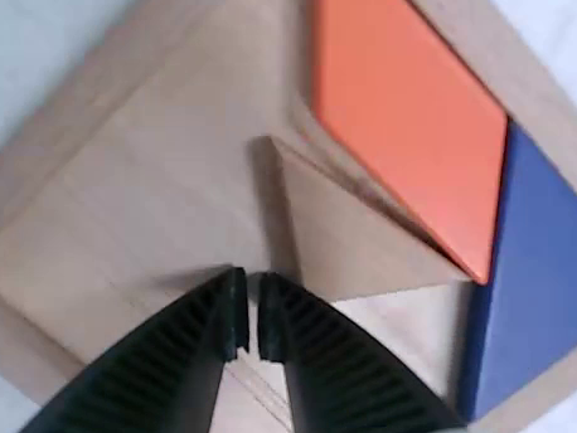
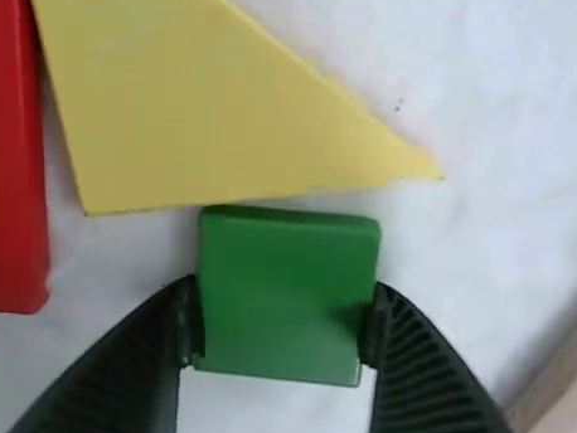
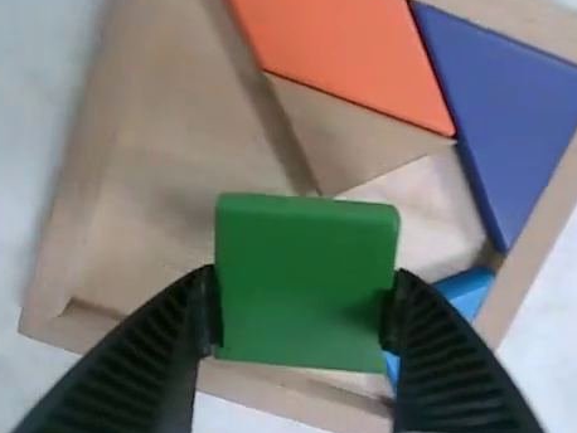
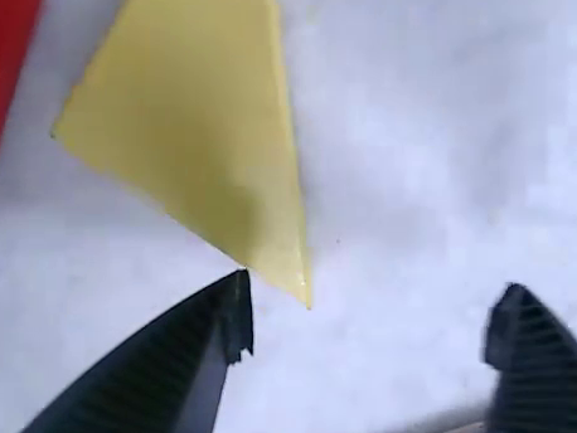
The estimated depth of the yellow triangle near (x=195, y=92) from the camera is 5in.
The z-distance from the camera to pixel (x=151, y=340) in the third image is 4in.
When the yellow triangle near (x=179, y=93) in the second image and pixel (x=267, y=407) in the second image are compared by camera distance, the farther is pixel (x=267, y=407) in the second image.
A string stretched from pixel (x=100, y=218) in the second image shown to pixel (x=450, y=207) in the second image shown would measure 3in.
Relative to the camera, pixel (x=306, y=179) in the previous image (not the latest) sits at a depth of 6in.
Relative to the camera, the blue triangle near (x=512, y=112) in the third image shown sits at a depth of 5in.
